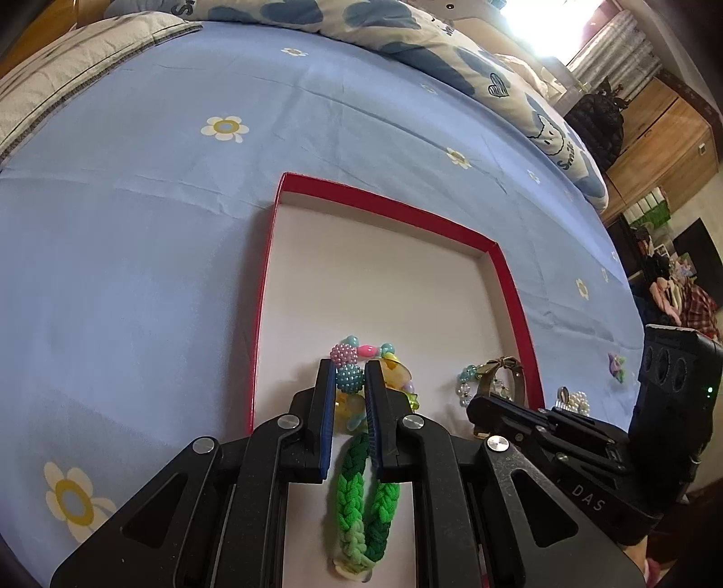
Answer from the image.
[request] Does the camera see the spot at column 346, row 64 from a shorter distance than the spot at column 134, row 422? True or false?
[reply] false
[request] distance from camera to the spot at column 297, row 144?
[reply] In camera coordinates, the spot at column 297, row 144 has a depth of 23.5 centimetres.
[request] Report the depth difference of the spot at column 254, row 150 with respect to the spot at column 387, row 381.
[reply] Along the optical axis, the spot at column 254, row 150 lies beyond the spot at column 387, row 381 by 7.7 centimetres.
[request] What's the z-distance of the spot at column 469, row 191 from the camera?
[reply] Looking through the camera, the spot at column 469, row 191 is about 32.4 centimetres away.
